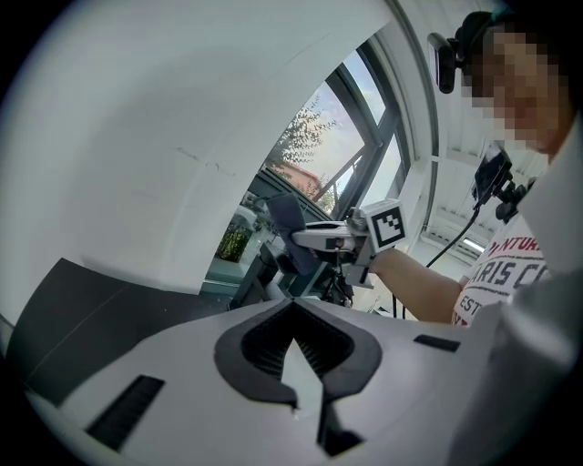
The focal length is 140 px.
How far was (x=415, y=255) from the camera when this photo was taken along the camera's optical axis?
10.229 ft

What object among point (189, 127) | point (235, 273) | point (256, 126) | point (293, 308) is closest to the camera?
point (293, 308)

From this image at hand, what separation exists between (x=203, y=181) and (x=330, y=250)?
0.842ft

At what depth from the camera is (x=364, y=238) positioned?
201mm

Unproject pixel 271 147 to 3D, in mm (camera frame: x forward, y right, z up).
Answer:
(264, -44, 180)

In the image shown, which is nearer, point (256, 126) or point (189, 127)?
point (189, 127)

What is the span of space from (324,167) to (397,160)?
146.2 cm

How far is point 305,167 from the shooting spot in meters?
0.726

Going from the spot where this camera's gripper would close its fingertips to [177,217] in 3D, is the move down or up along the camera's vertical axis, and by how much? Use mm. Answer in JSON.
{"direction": "up", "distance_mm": 82}

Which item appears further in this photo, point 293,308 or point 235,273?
point 235,273

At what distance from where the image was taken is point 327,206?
37.90 inches

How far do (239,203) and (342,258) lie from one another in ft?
0.756

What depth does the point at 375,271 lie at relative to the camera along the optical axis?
0.230 meters

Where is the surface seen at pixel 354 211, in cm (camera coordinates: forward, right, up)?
(24.4, 11.8, 3.9)

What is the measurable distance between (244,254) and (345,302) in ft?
3.392

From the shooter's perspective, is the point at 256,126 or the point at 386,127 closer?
the point at 256,126

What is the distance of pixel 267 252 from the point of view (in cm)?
25.8

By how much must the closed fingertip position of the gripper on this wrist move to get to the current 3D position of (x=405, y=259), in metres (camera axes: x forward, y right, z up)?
(0.099, 0.201, 0.003)

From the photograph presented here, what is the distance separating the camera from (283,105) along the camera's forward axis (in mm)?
234

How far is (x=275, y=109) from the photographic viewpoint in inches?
9.09

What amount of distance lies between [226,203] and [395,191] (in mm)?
2205

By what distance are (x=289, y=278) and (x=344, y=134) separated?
3.847 feet

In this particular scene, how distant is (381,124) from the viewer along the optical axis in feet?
3.128

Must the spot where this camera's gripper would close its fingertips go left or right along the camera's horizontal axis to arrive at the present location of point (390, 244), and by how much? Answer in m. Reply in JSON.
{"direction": "right", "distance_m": 0.143}

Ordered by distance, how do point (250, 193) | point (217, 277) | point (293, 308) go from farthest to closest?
point (217, 277) → point (250, 193) → point (293, 308)

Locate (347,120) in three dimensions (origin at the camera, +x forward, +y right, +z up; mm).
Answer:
(748, 379, 764)

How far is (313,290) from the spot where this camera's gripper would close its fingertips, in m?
1.390
